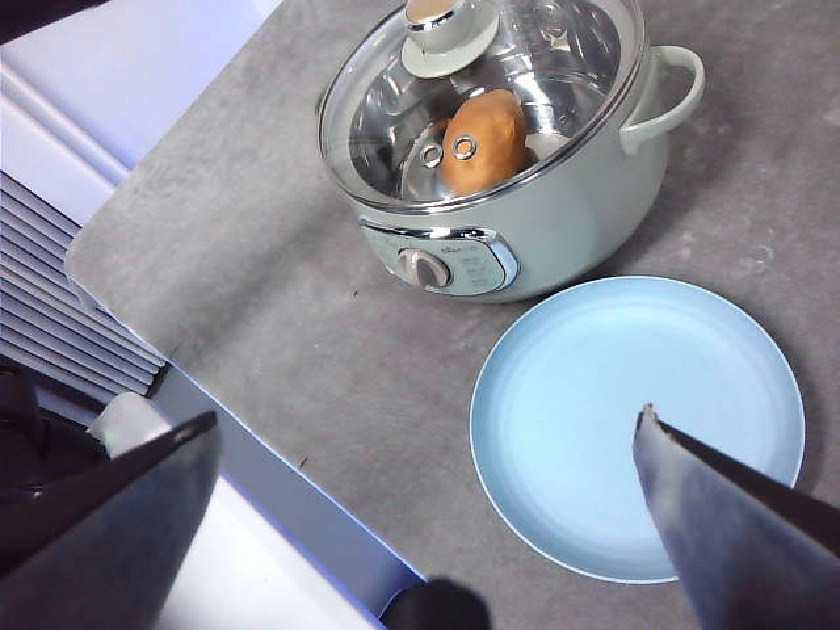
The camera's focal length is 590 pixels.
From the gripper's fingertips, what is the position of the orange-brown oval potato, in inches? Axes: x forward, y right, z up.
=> (11.8, 1.8, 6.7)
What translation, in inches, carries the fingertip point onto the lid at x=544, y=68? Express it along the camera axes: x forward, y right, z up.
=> (14.0, 3.7, 9.0)
